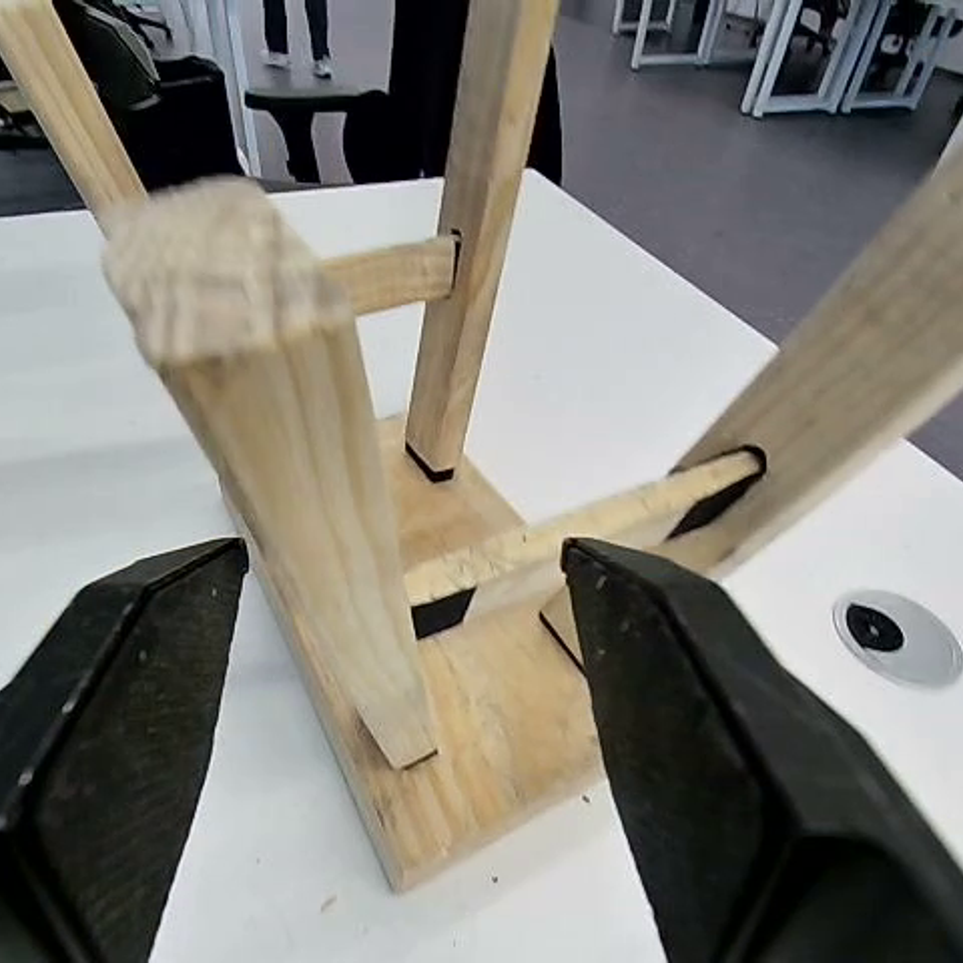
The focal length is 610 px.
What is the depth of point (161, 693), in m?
0.072
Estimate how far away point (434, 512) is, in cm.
34.1
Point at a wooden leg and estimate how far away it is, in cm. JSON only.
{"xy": [478, 141], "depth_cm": 21.4}
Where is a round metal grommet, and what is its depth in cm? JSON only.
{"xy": [895, 636], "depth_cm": 30.7}
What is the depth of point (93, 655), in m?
0.063
